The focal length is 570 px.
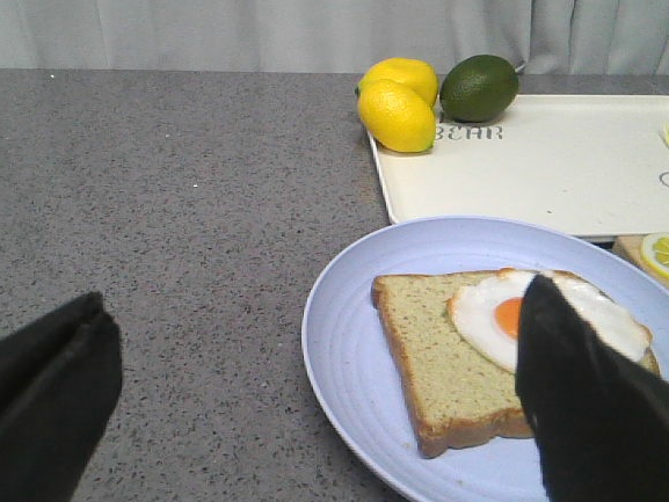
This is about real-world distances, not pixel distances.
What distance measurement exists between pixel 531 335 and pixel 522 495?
0.20m

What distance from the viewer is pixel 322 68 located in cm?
70.8

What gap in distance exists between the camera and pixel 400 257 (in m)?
0.39

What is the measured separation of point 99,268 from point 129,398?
0.390ft

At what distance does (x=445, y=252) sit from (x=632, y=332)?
128 mm

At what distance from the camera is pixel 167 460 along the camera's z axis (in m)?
0.28

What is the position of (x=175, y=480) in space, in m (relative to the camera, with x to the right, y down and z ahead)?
(-0.074, 0.107, 0.275)

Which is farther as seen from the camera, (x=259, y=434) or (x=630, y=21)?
(x=630, y=21)

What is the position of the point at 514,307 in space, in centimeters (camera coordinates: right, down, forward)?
(9.9, 3.1, 31.9)

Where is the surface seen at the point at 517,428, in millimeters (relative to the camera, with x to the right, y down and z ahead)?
(90, 86, 286)

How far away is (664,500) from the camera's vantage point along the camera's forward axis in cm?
7.1

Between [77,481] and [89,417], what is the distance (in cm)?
1.1

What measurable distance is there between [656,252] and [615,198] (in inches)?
3.98

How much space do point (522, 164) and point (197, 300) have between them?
0.33 meters

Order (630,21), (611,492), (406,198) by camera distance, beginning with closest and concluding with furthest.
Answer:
(611,492)
(406,198)
(630,21)

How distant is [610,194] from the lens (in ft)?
1.60

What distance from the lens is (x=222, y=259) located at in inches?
15.96

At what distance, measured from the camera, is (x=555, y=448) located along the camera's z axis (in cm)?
9.4

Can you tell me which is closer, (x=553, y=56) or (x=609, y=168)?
(x=609, y=168)

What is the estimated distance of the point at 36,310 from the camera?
36.0cm

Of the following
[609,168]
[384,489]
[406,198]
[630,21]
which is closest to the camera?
[384,489]

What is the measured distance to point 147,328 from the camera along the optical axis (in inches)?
13.80

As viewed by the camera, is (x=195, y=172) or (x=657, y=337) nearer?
(x=657, y=337)
